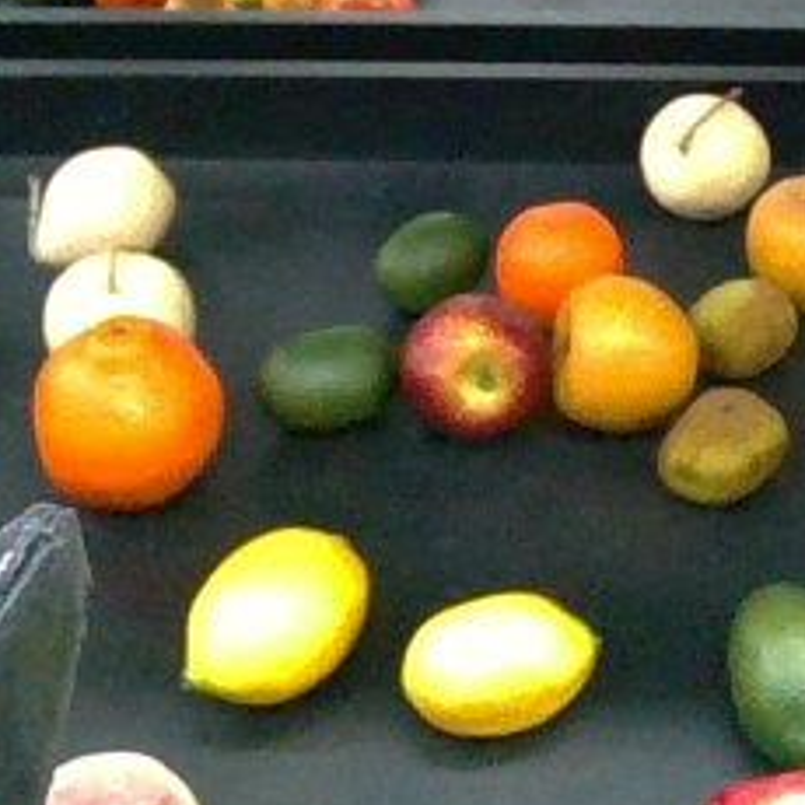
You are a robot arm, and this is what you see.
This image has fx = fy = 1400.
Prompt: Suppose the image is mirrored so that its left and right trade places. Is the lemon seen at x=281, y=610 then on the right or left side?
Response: Right

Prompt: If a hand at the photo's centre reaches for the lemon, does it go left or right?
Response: Left

